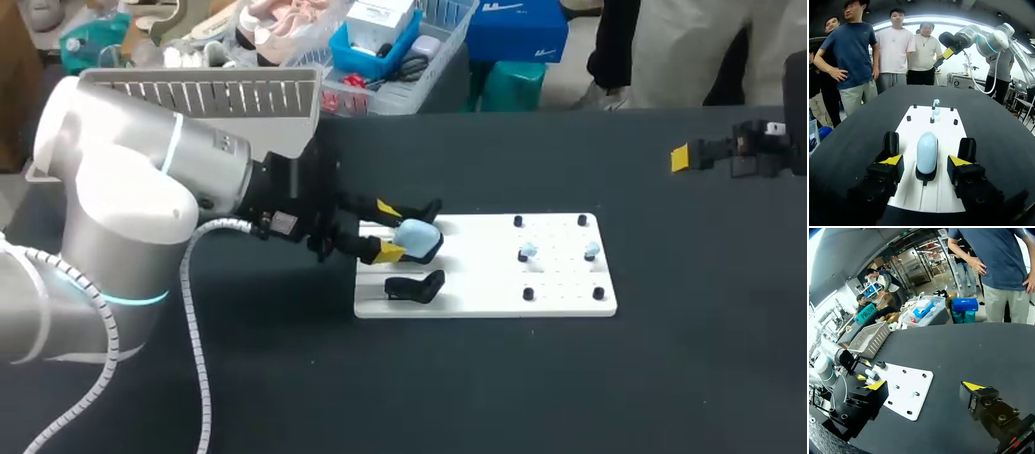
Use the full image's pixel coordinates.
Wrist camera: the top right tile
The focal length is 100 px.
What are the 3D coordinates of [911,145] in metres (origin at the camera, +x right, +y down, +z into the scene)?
(-0.021, 0.060, 0.179)

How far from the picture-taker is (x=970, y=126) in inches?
9.71

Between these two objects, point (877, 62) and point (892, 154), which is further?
point (877, 62)

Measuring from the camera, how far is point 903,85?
72.9cm

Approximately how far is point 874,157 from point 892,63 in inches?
42.38

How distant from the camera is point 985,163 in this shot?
0.456 ft

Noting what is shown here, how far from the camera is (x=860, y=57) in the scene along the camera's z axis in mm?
589

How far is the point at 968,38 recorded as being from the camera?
1.025 ft

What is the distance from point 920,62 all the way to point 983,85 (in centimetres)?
187.2

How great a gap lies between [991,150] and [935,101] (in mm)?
212

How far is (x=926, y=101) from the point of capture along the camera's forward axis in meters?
0.413

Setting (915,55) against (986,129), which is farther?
(915,55)

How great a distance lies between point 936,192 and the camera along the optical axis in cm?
9.8

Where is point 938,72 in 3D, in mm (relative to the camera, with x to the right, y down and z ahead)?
(447, -1158, 2624)

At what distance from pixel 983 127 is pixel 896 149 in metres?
0.234

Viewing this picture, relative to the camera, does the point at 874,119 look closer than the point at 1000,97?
Yes

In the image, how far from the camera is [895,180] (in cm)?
7.3
